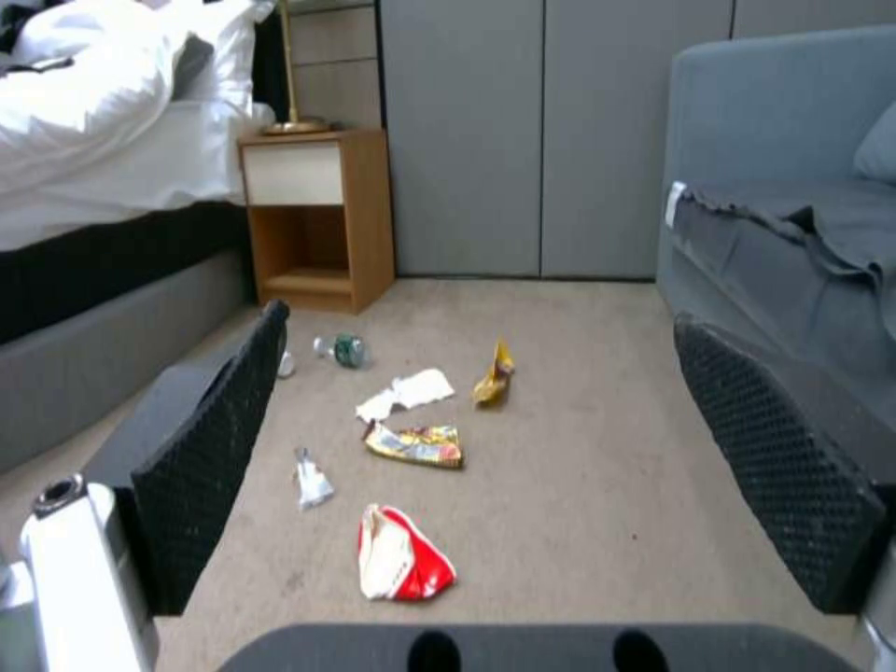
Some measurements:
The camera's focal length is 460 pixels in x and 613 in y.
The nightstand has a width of forty-six centimetres.
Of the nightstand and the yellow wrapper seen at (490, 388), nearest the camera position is the yellow wrapper.
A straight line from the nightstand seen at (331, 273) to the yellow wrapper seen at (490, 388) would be eighty-two centimetres long.
